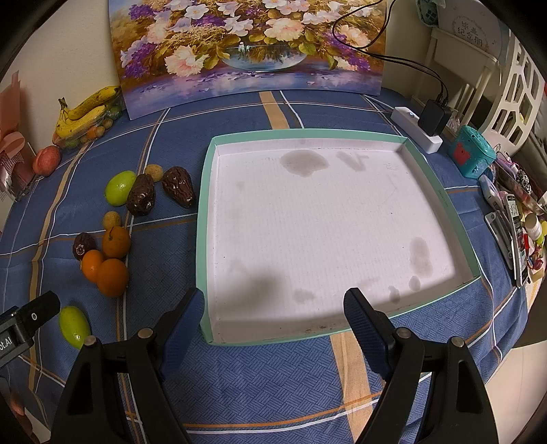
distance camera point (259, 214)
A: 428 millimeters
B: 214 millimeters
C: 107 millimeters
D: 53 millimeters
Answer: B: 214 millimeters
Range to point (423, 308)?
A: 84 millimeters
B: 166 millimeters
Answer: B: 166 millimeters
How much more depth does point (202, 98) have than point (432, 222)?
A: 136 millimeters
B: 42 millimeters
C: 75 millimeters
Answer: A: 136 millimeters
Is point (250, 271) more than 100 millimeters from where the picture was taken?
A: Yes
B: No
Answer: A: Yes
